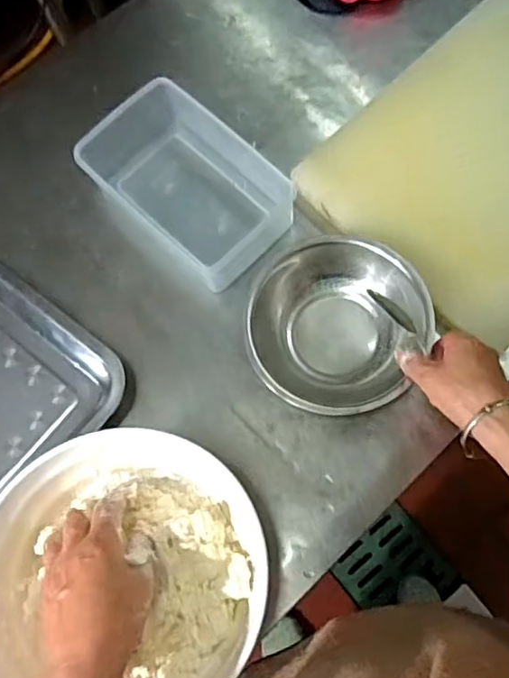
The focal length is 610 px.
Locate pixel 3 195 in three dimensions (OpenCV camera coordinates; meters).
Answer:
(-0.254, -0.147, 0.655)

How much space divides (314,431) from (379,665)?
0.662 feet

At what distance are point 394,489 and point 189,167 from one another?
0.388m

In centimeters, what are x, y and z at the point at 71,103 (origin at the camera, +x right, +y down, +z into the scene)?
(-19.4, -25.4, 68.4)

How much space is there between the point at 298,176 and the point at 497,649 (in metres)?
0.458

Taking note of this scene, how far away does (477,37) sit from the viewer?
613mm

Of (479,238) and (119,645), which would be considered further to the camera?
(479,238)

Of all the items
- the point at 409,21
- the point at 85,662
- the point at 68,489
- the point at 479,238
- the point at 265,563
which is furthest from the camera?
the point at 409,21

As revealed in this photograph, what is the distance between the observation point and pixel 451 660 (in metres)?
0.388

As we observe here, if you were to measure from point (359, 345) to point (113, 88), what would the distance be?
393mm

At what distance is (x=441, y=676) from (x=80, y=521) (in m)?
0.275

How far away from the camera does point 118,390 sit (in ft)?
1.790

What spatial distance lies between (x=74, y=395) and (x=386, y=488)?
0.302 meters

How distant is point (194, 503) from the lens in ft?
1.641

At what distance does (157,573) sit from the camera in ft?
1.527

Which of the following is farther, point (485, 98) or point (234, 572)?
point (485, 98)

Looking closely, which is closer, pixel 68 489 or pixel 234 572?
pixel 234 572

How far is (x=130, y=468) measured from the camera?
1.685ft

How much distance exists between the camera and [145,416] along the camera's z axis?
0.569 m

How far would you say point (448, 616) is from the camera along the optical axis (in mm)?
510

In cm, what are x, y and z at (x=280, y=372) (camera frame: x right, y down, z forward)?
(2.4, 3.1, 54.6)

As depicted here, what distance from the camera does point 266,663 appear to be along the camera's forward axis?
57.7 cm

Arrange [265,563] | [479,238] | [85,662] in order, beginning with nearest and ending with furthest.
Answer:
[85,662], [265,563], [479,238]
